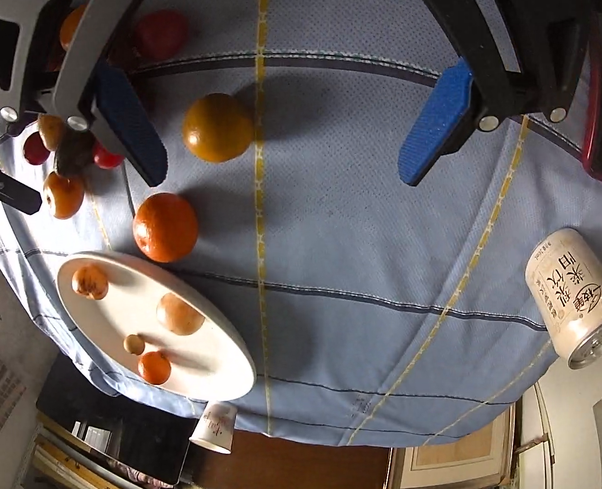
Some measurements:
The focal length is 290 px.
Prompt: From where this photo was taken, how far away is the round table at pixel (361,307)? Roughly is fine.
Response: 9 inches

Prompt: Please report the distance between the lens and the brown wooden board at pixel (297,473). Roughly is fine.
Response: 36 inches

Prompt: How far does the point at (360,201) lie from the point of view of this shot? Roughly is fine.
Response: 7 inches

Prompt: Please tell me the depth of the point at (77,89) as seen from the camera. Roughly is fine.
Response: 2 inches

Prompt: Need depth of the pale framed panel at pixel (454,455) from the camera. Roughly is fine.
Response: 33 inches

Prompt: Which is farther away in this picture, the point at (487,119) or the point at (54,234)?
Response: the point at (54,234)

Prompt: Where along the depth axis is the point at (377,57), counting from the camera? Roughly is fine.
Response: 5 inches

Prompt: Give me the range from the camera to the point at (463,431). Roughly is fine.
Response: 15 inches

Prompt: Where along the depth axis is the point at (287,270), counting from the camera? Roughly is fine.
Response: 9 inches

